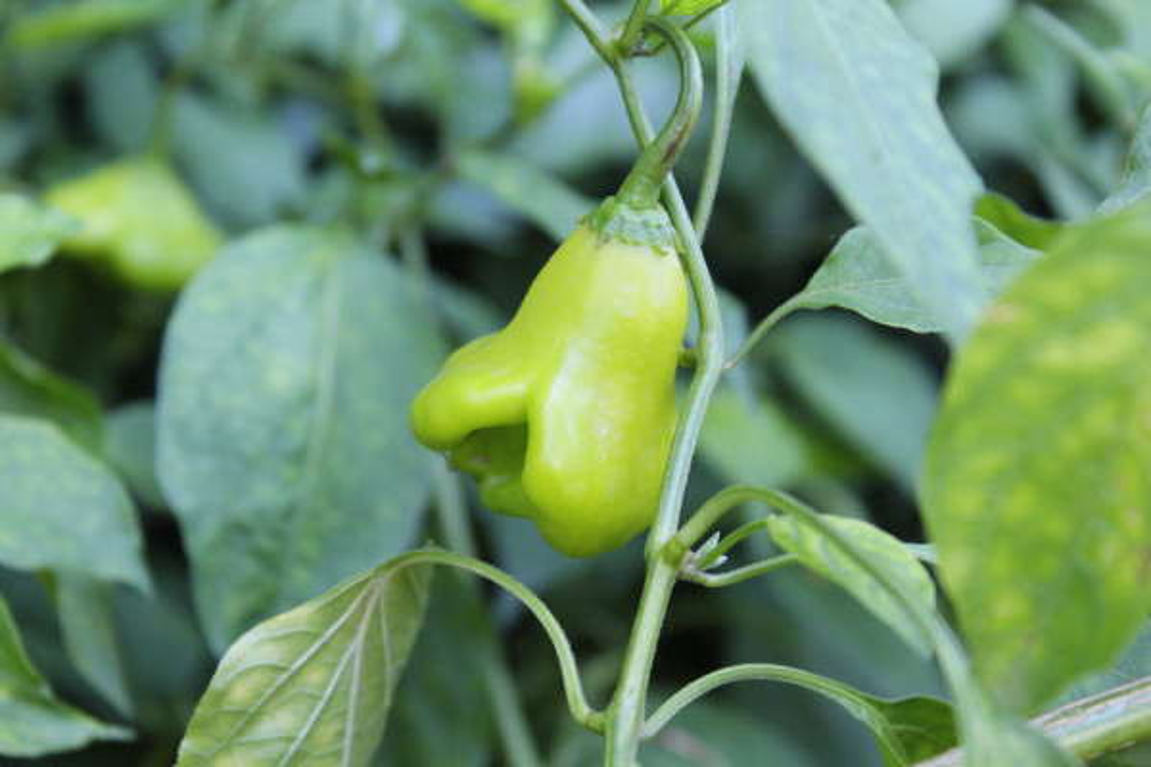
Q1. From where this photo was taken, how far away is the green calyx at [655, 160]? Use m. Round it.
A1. 0.28

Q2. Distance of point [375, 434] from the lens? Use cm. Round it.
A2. 43

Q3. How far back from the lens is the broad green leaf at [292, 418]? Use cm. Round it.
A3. 42

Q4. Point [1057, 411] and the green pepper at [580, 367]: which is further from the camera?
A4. green pepper at [580, 367]

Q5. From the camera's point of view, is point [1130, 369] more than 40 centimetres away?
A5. No

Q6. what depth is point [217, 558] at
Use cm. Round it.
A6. 40

